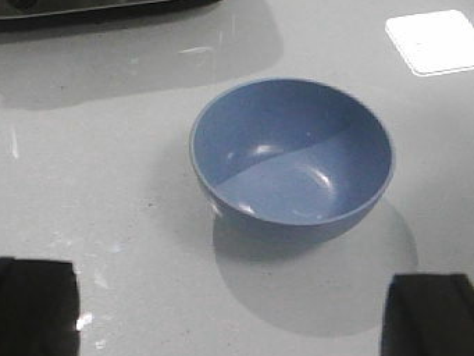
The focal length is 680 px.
[request] Is the blue bowl near (292, 159)'s width under 5 centimeters? Answer yes or no.
[reply] No
[request] Say the depth of the blue bowl near (292, 159). (Unit: centimeters)
[reply] 50.7 centimeters
